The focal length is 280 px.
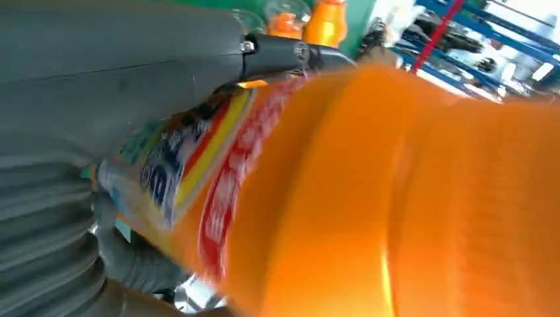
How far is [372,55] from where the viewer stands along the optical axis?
33.22 inches
